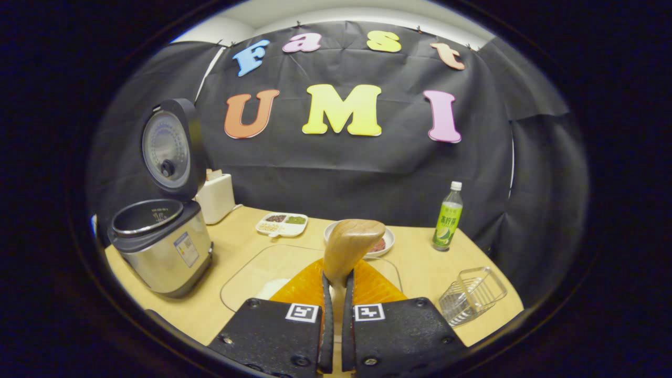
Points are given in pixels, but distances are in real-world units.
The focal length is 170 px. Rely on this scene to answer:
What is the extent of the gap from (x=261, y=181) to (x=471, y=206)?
39.49 inches

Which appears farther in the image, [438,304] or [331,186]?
[331,186]

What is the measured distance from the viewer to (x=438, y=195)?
2.122 feet

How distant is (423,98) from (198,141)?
83.0 cm

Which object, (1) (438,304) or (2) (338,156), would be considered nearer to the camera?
(1) (438,304)

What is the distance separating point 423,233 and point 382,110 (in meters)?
0.580

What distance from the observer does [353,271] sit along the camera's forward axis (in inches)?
4.28

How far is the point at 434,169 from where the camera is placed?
0.630m

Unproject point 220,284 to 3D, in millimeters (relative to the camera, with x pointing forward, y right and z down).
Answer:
(220, -222, 200)

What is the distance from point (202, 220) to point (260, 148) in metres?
0.539

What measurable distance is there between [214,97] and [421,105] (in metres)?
1.097

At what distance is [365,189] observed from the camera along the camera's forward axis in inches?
27.77

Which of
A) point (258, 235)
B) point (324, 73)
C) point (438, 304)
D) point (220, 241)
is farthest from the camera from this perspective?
point (324, 73)

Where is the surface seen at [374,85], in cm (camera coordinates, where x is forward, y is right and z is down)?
(60.4, 17.4, -55.0)

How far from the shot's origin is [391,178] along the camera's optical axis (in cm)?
67.6

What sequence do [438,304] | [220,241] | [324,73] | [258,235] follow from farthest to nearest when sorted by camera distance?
1. [324,73]
2. [258,235]
3. [220,241]
4. [438,304]

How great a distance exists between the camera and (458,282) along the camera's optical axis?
0.522 feet

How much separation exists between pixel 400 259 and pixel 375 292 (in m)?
0.337

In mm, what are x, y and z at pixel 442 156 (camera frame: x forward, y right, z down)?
(607, 461, -177)

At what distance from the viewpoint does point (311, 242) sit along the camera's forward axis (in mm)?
440

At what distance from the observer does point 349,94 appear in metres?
0.631

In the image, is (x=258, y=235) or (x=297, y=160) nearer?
(x=258, y=235)

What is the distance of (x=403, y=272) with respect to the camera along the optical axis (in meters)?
0.311
